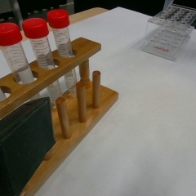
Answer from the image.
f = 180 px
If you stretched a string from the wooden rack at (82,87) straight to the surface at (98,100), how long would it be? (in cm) Approx. 5.2 centimetres.
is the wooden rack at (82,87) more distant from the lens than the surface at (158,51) No.
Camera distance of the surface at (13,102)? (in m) Approx. 0.159 metres.
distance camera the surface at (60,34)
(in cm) Approx. 19.0 centimetres.
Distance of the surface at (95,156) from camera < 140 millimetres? No.
